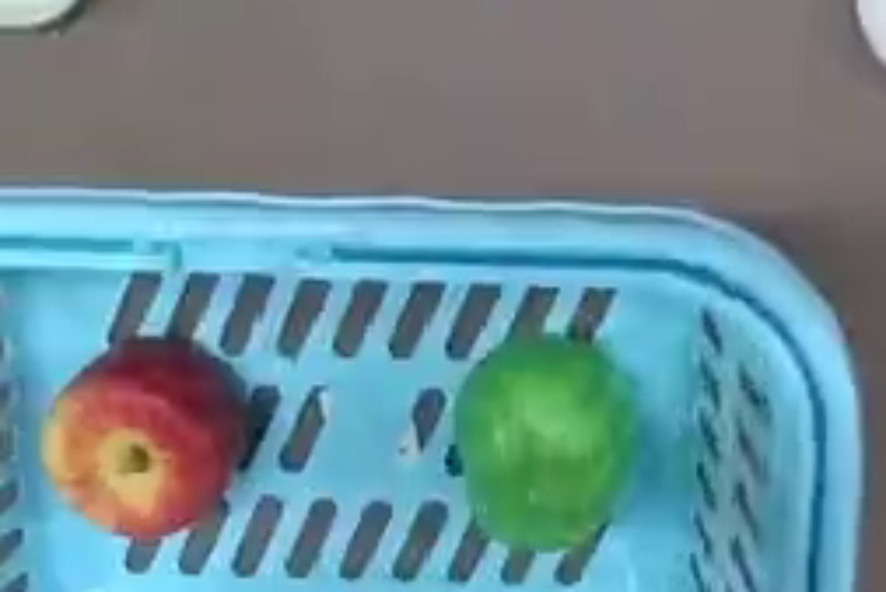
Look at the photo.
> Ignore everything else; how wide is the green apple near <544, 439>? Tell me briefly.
6.7 cm or so.
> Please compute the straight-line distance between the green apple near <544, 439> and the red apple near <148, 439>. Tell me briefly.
The distance is about 13.9 cm.
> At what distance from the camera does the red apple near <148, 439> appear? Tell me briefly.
About 47.1 cm.
